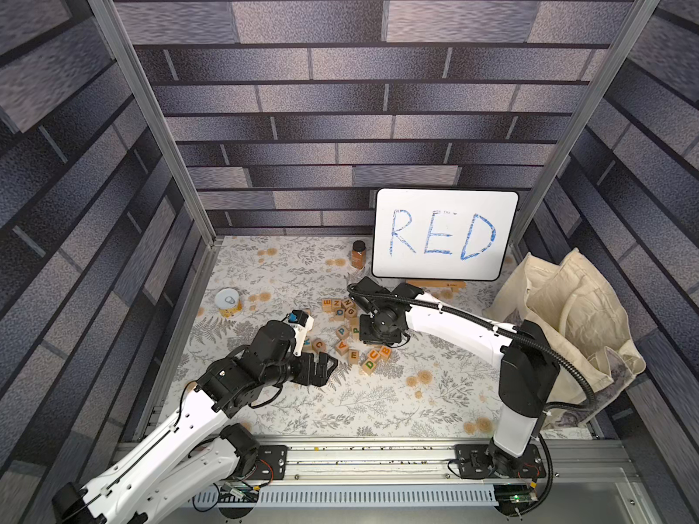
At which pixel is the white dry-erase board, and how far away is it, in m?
(418, 233), 0.980 m
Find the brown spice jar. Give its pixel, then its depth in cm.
(358, 253), 108.1 cm
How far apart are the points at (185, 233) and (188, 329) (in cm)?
33.2
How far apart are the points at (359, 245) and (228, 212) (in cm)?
51.6
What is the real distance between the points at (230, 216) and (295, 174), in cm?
32.3
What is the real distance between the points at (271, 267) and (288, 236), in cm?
18.3
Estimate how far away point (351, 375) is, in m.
0.90
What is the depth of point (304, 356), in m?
0.65
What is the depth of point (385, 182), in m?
1.09
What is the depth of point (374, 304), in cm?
66.4
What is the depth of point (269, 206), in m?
1.17
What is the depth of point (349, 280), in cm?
110.8
